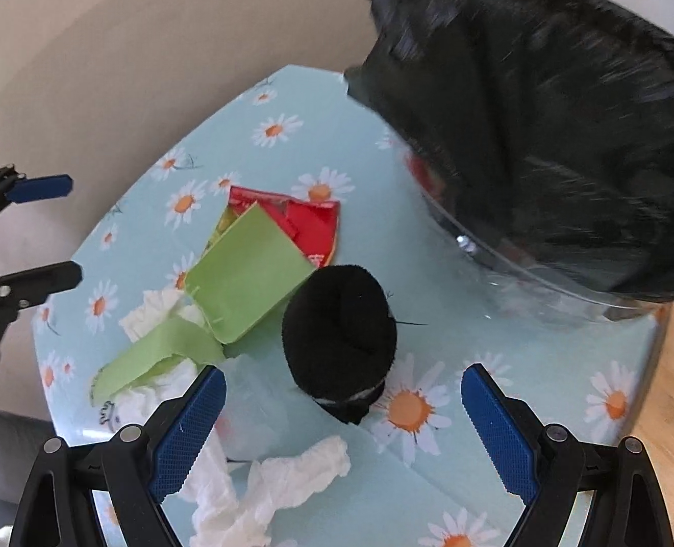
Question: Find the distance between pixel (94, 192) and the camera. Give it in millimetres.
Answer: approx. 352 mm

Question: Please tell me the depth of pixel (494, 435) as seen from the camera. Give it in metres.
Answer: approx. 0.077 m

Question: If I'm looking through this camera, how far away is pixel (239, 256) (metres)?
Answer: approx. 0.231 m

